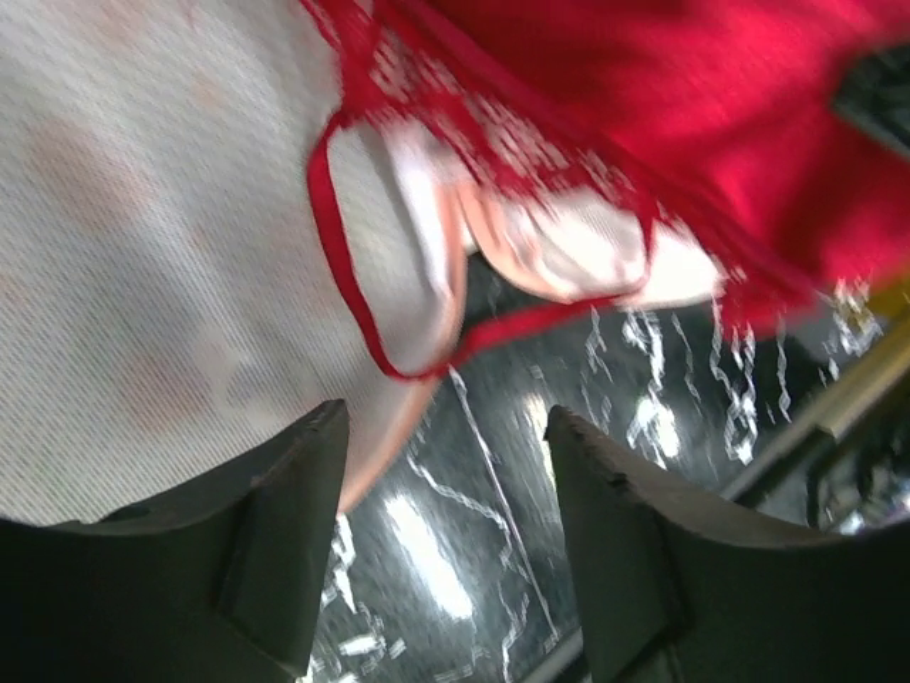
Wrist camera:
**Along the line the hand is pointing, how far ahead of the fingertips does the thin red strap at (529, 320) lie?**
4.6 centimetres

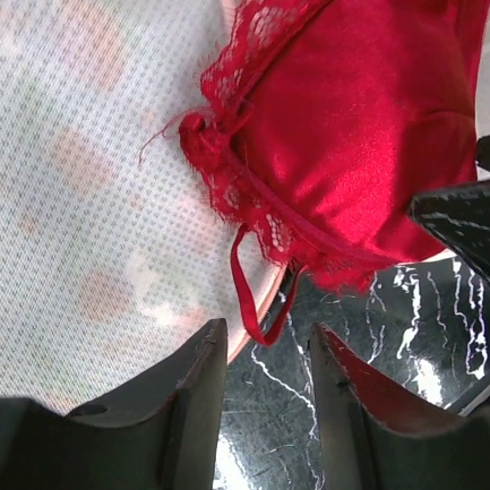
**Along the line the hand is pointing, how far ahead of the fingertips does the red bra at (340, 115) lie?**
7.1 centimetres

